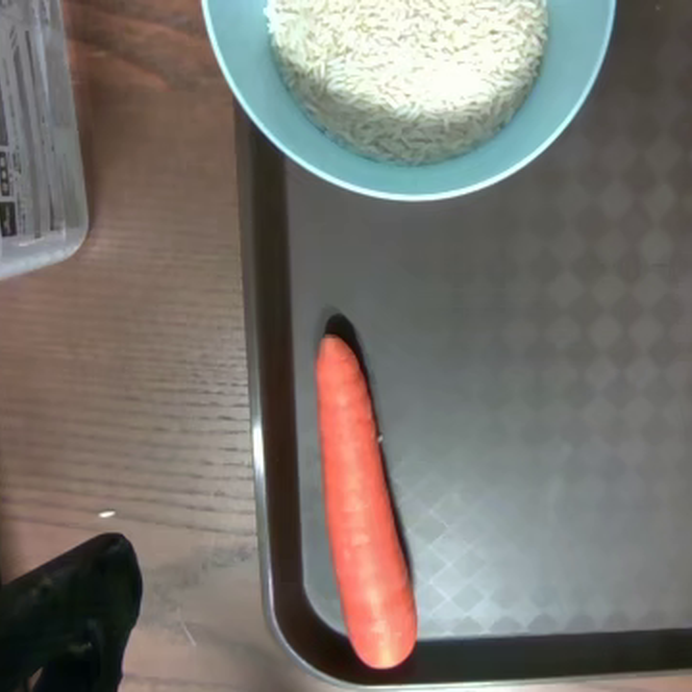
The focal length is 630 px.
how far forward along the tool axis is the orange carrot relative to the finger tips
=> About 4.5 inches.
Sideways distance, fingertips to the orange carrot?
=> 1.1 inches left.
